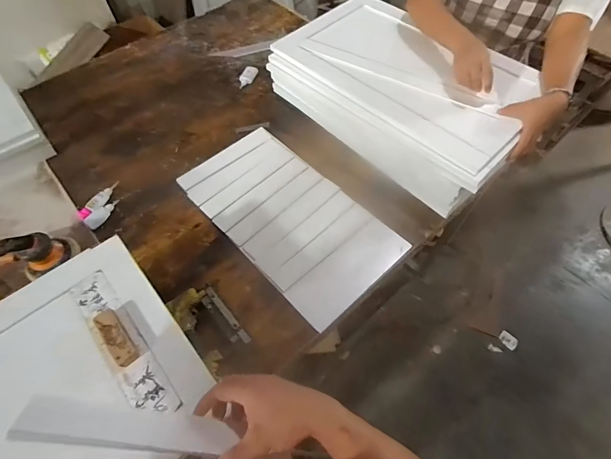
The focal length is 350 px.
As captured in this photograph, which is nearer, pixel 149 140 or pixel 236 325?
pixel 236 325

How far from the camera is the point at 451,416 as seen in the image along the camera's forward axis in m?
1.25

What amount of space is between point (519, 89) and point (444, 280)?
1.20 m

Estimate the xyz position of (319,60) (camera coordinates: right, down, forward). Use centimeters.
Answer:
(3.7, -44.2, 91.1)

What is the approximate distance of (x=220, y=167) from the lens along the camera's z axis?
0.96 meters

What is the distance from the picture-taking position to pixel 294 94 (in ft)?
3.25

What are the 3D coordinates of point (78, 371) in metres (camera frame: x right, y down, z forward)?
(-0.335, 0.209, 0.515)

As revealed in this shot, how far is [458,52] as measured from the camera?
829 mm

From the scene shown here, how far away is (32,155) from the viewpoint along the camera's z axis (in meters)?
0.93

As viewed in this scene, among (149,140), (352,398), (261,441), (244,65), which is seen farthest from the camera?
(352,398)

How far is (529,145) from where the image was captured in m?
0.79

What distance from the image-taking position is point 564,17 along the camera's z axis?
2.799 feet

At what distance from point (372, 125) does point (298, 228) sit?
325 mm

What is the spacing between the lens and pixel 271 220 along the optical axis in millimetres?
881

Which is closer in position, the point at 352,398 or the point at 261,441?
the point at 261,441

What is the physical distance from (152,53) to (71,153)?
491 millimetres

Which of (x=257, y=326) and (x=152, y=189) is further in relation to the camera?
(x=152, y=189)

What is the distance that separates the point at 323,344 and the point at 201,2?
2.35 m

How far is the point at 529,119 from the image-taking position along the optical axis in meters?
0.79

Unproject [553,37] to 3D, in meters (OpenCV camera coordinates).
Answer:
(0.619, -0.478, 0.866)

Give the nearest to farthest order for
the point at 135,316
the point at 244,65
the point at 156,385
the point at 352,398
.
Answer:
the point at 156,385 → the point at 135,316 → the point at 244,65 → the point at 352,398

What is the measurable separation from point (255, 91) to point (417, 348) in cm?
127.9

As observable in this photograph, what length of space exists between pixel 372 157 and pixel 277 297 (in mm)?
437
